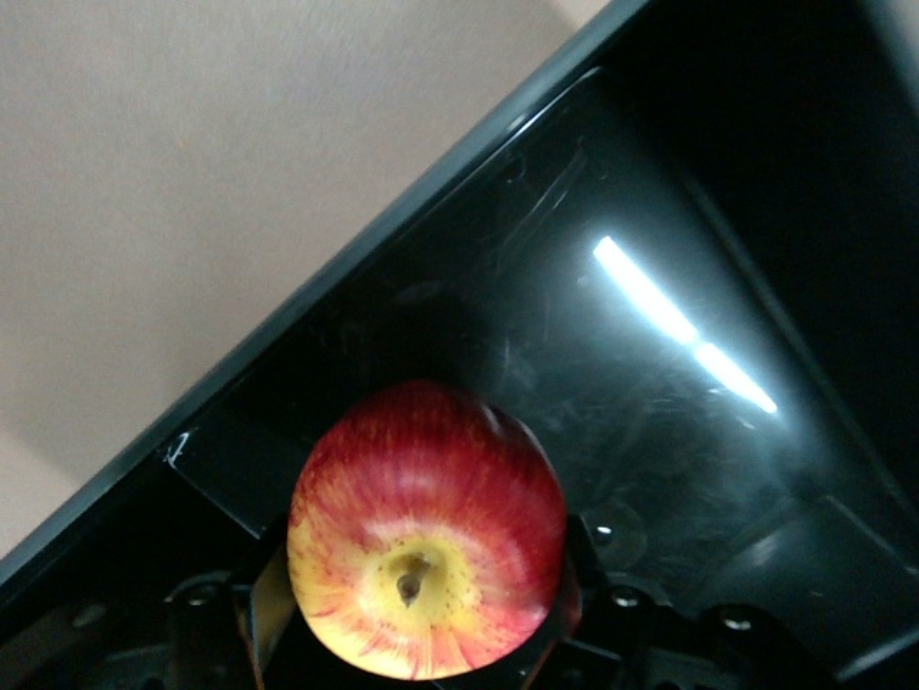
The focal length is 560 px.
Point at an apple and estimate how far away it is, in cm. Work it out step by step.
Pixel: (425, 531)
Opposite edges: (288, 520), (563, 541)
Apparent size = √((563 − 288)² + (541 − 520)²) = 276 px
True size ≈ 6.7 cm
Depth = focal length × true size / apparent size = 560 × 6.7 / 276 = 13.6 cm
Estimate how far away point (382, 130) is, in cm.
18.3
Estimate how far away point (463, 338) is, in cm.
20.5
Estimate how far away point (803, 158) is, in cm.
13.2
